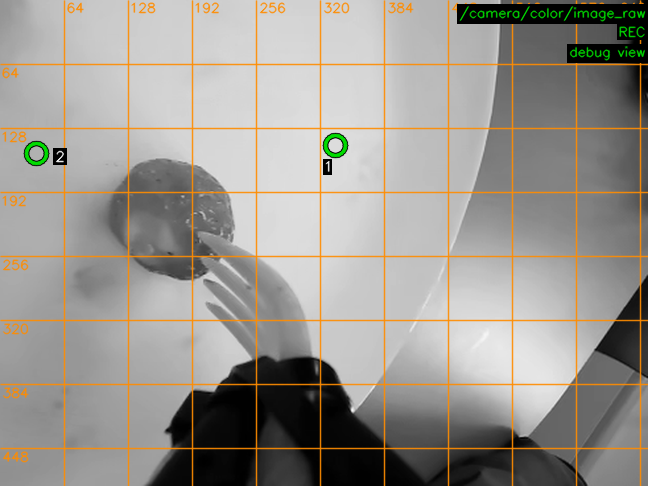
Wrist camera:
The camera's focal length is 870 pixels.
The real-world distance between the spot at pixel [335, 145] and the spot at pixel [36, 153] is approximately 101 millimeters.
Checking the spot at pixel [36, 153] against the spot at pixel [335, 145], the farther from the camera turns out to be the spot at pixel [335, 145].
